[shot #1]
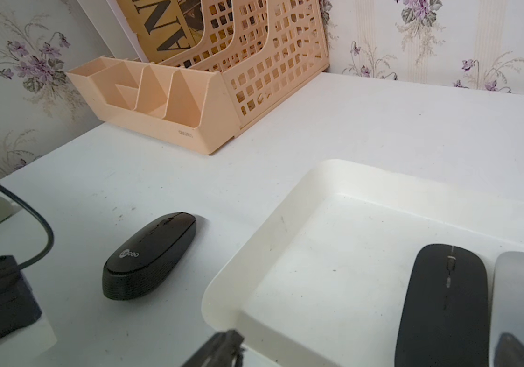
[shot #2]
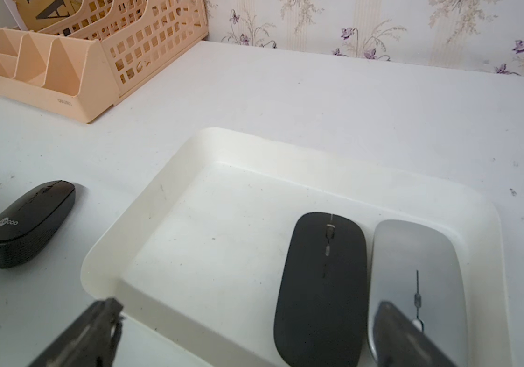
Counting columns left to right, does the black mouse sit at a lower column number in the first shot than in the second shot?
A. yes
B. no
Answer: B. no
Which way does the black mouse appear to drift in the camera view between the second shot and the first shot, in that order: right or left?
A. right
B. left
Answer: A. right
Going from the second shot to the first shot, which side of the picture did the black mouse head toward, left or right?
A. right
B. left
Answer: A. right
